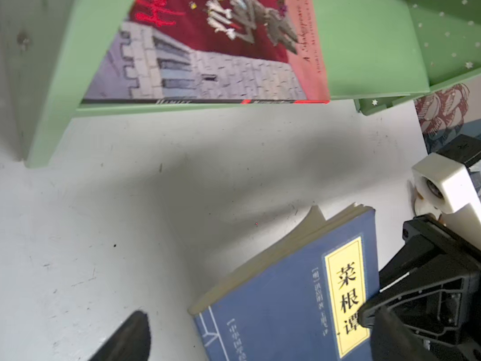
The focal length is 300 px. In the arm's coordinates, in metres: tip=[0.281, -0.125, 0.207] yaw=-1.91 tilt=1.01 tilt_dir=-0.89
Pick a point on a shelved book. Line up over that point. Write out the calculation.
Shelved book: at (283, 336)
Spot straight below the gripper: (98, 293)
Offset right in the picture ≈ 0.082 m
Offset up in the picture ≈ -0.021 m
Picture right, in the arm's axes = (cos(yaw), sin(yaw)) = (cos(-1.91), sin(-1.91)) = (-0.333, -0.943)
Picture up, in the arm's axes = (-sin(yaw), cos(yaw)) = (0.943, -0.333)
Move = offset right × picture right + offset up × picture up = 0.082 × (-0.333, -0.943) + (-0.021) × (0.943, -0.333) = (-0.047, -0.070) m
Target = tip + move = (0.281, -0.125) + (-0.047, -0.070) = (0.234, -0.195) m
Distance to move = √((-0.047)² + (-0.070)²) = 0.084 m
Already lined up (within 0.02 m)? 0.084 ≥ 0.02, so no
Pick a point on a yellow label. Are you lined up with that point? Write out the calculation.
Yellow label: at (346, 267)
Spot straight below the gripper: (98, 293)
Offset right in the picture ≈ 0.120 m
Offset up in the picture ≈ 0.016 m
Picture right, in the arm's axes = (cos(yaw), sin(yaw)) = (cos(-1.91), sin(-1.91)) = (-0.333, -0.943)
Picture up, in the arm's axes = (-sin(yaw), cos(yaw)) = (0.943, -0.333)
Move = offset right × picture right + offset up × picture up = 0.120 × (-0.333, -0.943) + 0.016 × (0.943, -0.333) = (-0.025, -0.118) m
Target = tip + move = (0.281, -0.125) + (-0.025, -0.118) = (0.256, -0.243) m
Distance to move = √((-0.025)² + (-0.118)²) = 0.121 m
Lined up (within 0.02 m)? 0.121 ≥ 0.02, so no
